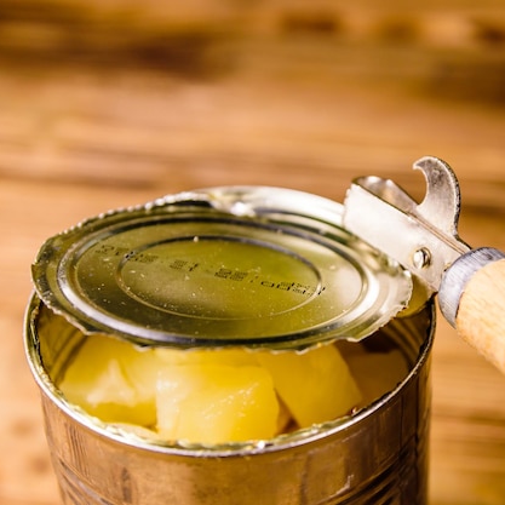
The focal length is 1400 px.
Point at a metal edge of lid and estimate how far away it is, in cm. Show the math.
Position in the image: (247, 212)
Edges: (33, 267), (407, 274)
Size in pixels = sqrt((407 - 33)^2 + (274 - 267)^2) = 374 px
Physical size: about 7.6 cm
Distance = focal length * physical size / size in pixels = 1400 * 7.6 / 374 = 28.4 cm
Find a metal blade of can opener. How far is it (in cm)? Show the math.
Position in the image: (415, 229)
Edges: (371, 176), (462, 286)
Size in pixels = sqrt((462 - 371)^2 + (286 - 176)^2) = 143 px
Physical size: about 2.8 cm
Distance = focal length * physical size / size in pixels = 1400 * 2.8 / 143 = 27.4 cm
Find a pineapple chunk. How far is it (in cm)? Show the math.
Position in the image: (216, 403)
Edges: (156, 401), (279, 407)
Size in pixels = sqrt((279 - 156)^2 + (407 - 401)^2) = 123 px
Physical size: about 2.3 cm
Distance = focal length * physical size / size in pixels = 1400 * 2.3 / 123 = 26.2 cm
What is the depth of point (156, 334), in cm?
25.1
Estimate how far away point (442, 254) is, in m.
0.265
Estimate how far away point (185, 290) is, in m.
0.271
